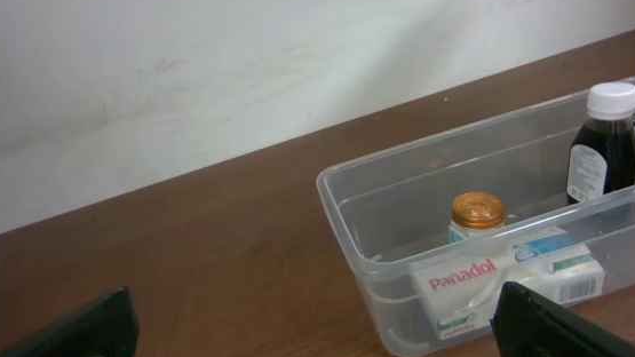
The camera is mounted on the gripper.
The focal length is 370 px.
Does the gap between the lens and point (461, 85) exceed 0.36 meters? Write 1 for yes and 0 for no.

1

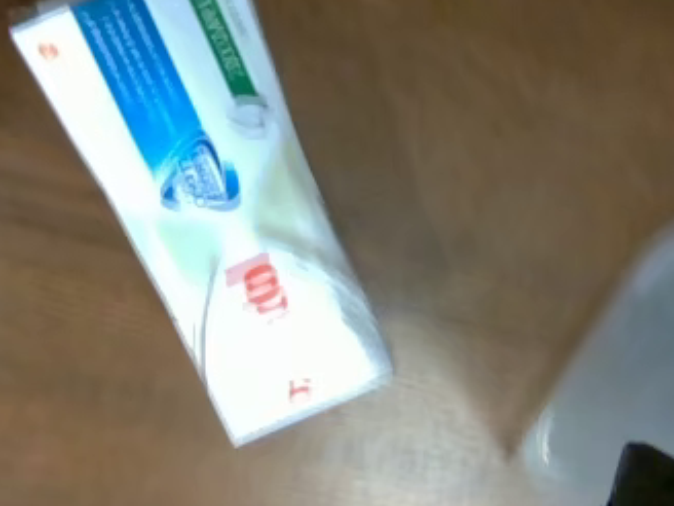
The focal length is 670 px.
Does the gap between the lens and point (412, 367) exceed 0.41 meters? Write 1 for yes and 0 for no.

0

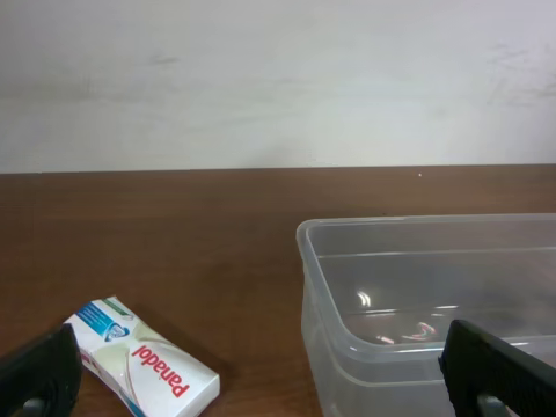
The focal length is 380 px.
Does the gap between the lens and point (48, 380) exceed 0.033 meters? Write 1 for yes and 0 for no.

1

